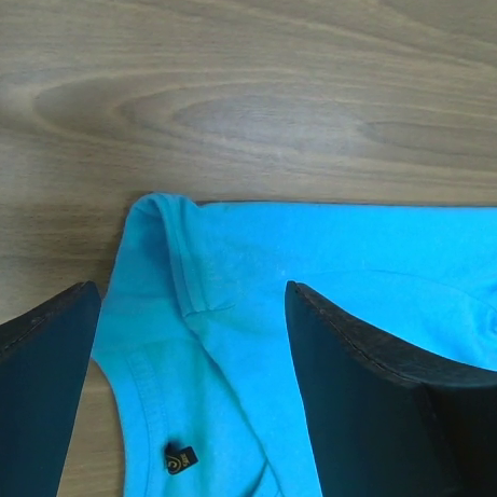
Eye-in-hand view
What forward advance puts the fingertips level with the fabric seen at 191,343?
0.011 m
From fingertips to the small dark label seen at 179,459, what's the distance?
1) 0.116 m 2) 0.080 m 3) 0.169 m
1) 0.116 m
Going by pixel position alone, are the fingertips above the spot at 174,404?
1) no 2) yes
2) yes
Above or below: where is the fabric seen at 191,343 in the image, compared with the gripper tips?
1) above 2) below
2) below
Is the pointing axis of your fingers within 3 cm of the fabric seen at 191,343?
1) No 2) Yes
1) No
